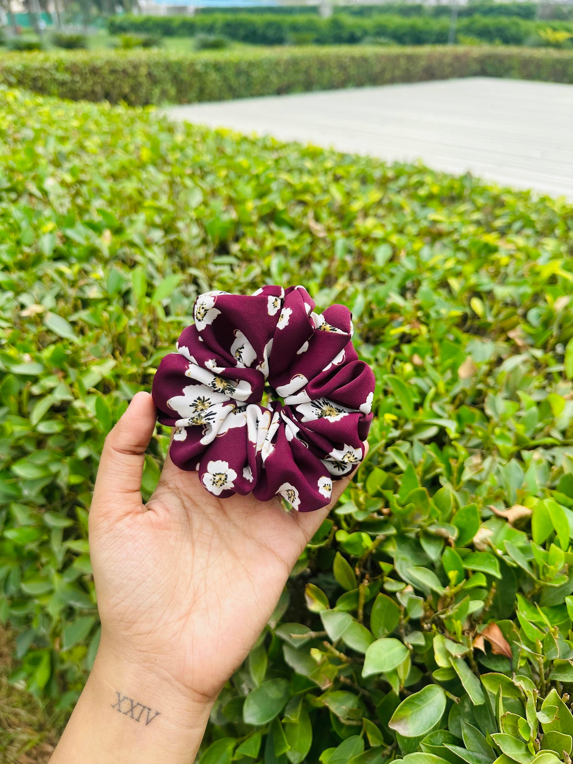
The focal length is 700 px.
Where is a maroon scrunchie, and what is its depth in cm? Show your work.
Position in the image: (238, 391)
Edges: (199, 295), (329, 500)
Span in pixels = √((329 - 199)² + (500 - 295)²) = 243 px
True span ≈ 10.5 cm
Depth = focal length × true span / span in pixels = 700 × 10.5 / 243 = 30.2 cm
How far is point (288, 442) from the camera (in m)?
0.300
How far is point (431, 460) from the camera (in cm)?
35.8
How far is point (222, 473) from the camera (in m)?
0.292
